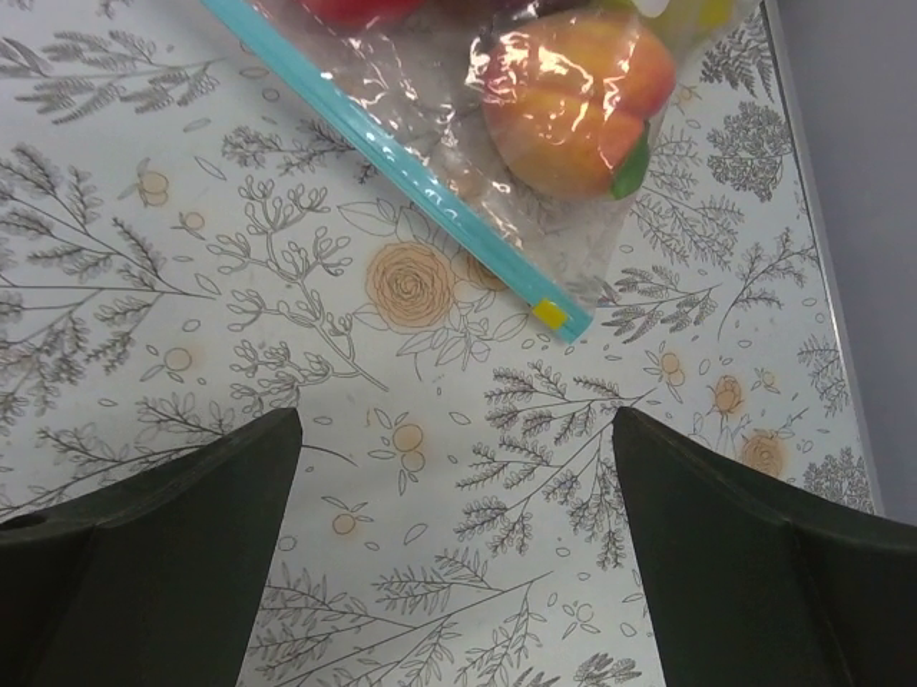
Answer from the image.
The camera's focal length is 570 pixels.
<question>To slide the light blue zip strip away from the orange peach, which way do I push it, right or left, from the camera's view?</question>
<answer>left</answer>
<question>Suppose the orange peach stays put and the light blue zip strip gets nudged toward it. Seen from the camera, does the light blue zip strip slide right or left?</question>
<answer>right</answer>
